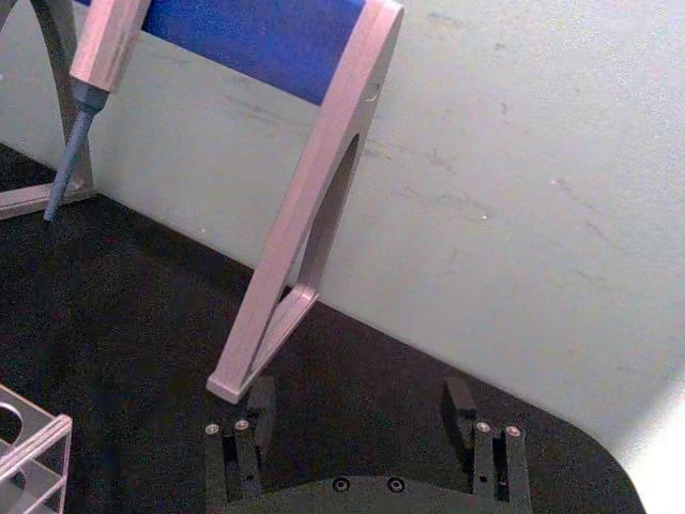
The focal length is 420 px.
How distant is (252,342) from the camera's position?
0.29m

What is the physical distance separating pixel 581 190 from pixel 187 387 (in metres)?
0.35

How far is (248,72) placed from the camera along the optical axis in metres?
0.27

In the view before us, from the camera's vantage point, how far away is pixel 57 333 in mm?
299

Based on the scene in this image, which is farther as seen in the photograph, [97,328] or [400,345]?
[400,345]

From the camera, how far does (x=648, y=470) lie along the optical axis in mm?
425

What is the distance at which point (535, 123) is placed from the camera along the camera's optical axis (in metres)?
0.35

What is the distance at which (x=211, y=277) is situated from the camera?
42.2 cm

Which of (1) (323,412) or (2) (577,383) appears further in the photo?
(2) (577,383)

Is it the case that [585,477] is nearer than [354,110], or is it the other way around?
[354,110]

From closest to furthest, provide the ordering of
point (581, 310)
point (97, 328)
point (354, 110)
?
point (354, 110), point (97, 328), point (581, 310)

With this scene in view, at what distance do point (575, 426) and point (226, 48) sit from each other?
0.47 m

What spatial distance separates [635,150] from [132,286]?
0.44 metres

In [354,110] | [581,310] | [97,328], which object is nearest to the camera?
[354,110]

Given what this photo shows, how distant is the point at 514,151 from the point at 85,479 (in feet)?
1.25

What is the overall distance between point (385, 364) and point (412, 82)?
0.835ft

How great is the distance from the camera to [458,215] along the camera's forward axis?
0.39 m

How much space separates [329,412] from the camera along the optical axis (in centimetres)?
32.4

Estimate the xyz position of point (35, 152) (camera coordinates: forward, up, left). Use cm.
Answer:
(50.4, 12.7, 36.8)

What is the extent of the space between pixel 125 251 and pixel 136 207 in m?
0.10

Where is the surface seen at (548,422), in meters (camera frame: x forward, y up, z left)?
(0.407, -0.161, -0.203)

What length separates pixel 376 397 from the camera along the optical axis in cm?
35.5

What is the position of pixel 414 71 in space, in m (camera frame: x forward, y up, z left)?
(0.357, 0.158, -0.064)
